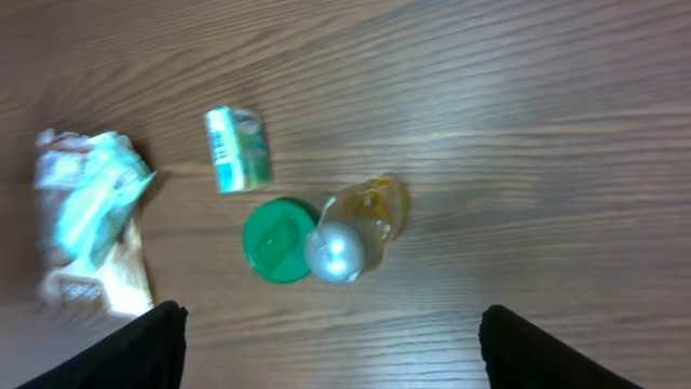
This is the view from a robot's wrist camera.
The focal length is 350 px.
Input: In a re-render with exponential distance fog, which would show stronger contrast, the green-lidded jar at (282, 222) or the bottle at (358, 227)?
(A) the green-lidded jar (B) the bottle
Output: (B) the bottle
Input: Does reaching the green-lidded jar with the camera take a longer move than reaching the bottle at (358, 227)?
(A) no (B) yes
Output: (B) yes
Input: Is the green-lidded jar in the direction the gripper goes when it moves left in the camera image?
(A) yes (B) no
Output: (A) yes
